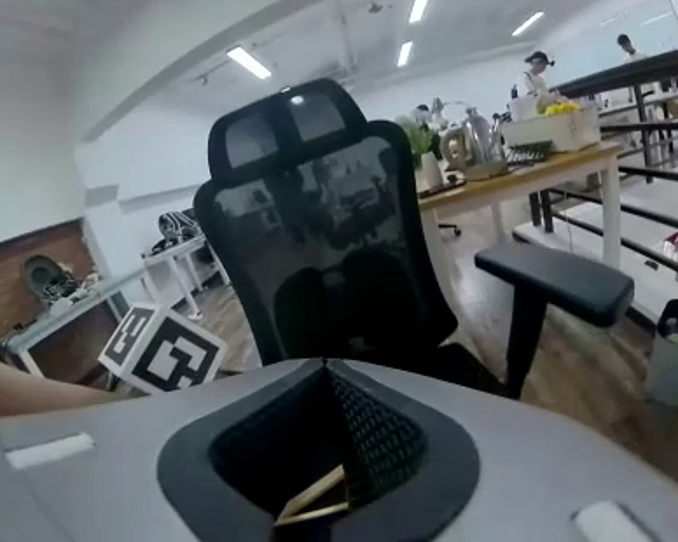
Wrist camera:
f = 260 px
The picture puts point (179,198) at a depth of 334 cm.
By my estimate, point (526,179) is 67 cm from the camera.
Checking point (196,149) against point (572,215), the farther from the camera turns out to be point (196,149).
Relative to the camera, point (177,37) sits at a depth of 130 cm.
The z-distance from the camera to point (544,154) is 73 cm.
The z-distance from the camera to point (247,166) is 55 cm.
